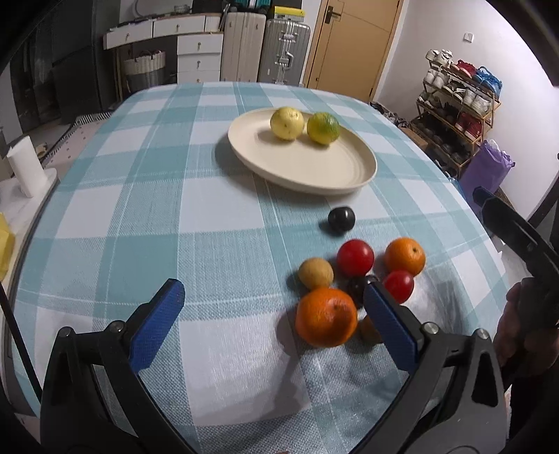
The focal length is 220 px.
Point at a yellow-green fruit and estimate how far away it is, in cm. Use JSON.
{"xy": [315, 273], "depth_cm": 14.4}
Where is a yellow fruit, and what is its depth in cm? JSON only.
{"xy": [323, 126], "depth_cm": 27.2}
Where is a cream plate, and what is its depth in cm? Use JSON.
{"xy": [305, 166], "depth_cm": 25.8}
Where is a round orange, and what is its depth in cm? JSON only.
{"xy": [327, 314], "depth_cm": 11.6}
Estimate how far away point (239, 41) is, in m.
1.15
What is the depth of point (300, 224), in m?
0.20
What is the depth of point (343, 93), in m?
2.10
